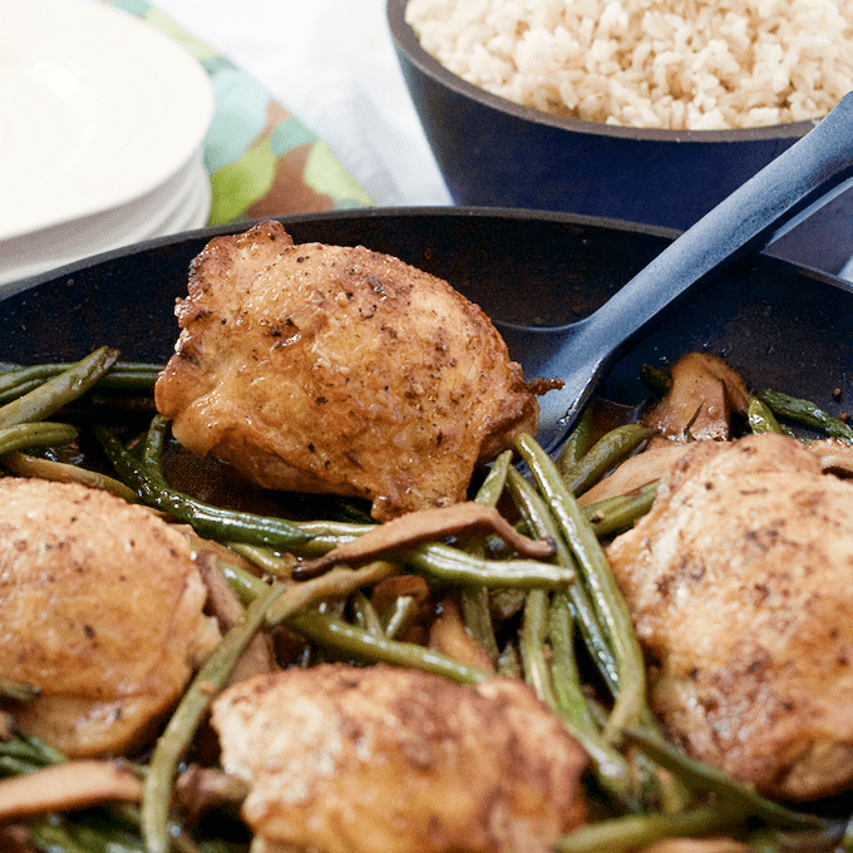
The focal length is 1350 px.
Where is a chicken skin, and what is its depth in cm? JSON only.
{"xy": [340, 373], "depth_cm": 37.4}
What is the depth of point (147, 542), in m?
0.34
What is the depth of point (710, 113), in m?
0.51
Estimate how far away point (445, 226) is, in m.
0.46
